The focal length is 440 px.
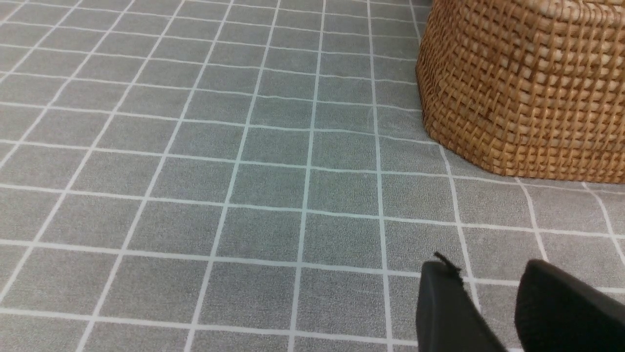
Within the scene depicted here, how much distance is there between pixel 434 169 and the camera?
31.2 cm

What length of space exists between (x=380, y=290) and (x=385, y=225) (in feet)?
0.15

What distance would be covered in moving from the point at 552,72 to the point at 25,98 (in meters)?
0.37

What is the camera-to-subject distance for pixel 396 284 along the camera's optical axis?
0.24 m

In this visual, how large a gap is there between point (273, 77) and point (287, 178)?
0.13m

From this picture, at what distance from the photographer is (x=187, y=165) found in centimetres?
29.8

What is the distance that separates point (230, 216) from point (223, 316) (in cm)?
6.6

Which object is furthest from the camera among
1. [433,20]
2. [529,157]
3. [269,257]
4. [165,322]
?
[433,20]

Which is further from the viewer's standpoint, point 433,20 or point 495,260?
point 433,20

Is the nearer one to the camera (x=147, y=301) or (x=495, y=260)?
(x=147, y=301)

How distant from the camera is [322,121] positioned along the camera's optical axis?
0.34 metres

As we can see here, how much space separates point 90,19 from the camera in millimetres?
434

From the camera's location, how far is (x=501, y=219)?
0.925 feet

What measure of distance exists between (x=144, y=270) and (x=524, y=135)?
243 millimetres

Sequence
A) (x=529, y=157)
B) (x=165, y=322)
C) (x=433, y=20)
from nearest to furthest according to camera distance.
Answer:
(x=165, y=322) → (x=529, y=157) → (x=433, y=20)

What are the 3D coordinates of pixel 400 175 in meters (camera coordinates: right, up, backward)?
(0.059, 0.004, -0.305)

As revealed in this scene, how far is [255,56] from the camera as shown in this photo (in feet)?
1.34

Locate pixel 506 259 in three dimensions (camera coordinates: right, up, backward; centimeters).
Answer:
(11.1, -4.6, -25.9)

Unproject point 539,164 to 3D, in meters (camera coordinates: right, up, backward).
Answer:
(0.150, 0.012, -0.297)

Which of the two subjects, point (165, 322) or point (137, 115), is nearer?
point (165, 322)

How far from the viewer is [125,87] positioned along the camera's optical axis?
0.36 m

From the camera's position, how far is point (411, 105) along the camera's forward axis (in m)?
0.37

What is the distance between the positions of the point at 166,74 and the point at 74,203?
0.15 metres
